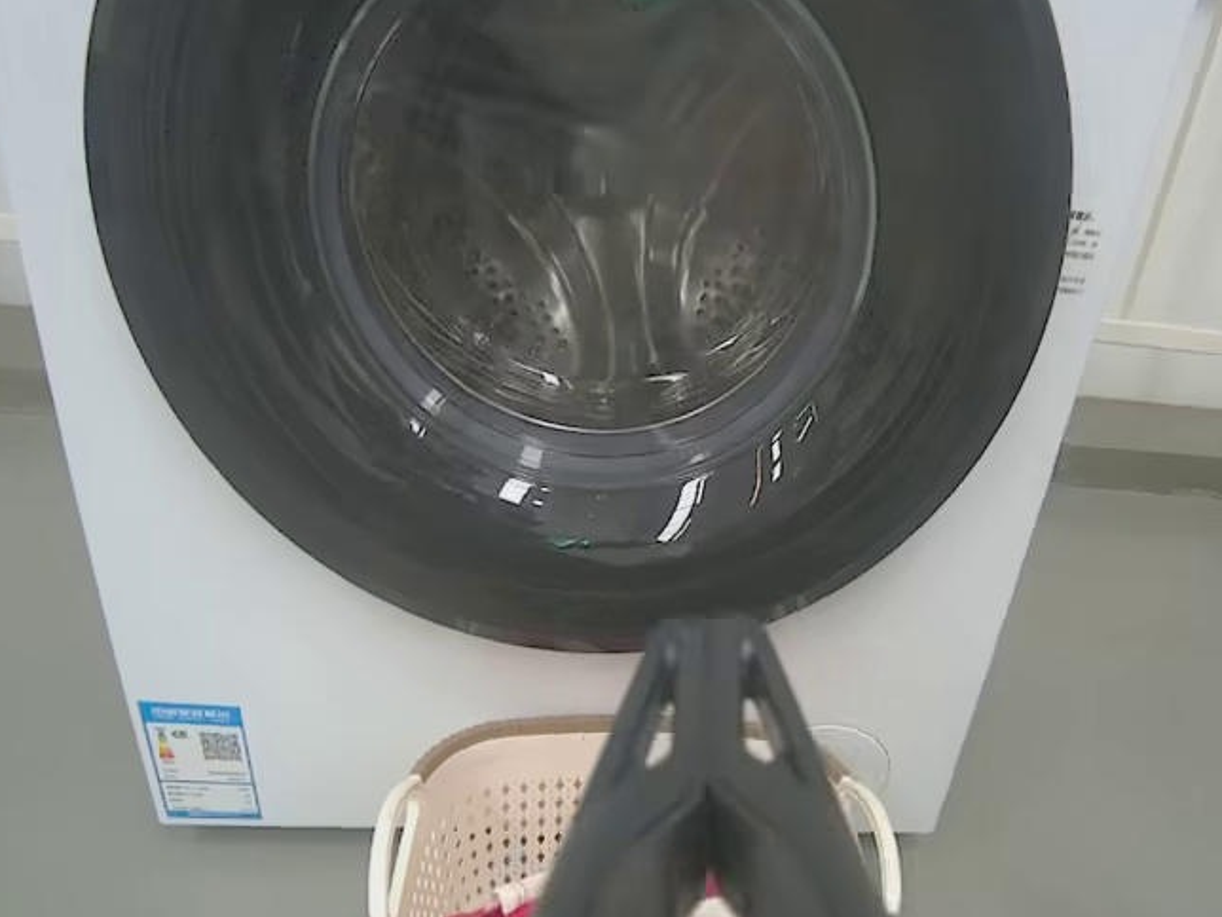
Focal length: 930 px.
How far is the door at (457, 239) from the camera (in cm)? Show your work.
Actual size ≈ 45.1 cm
Edges: (103, 239), (1061, 239)
Apparent size = 1061 - 103 = 958 px
Distance from the camera = focal length × actual size / apparent size = 930 × 45.1 / 958 = 43.8 cm
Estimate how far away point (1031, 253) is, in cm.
45.4
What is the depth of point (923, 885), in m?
0.661
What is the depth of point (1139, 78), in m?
0.458
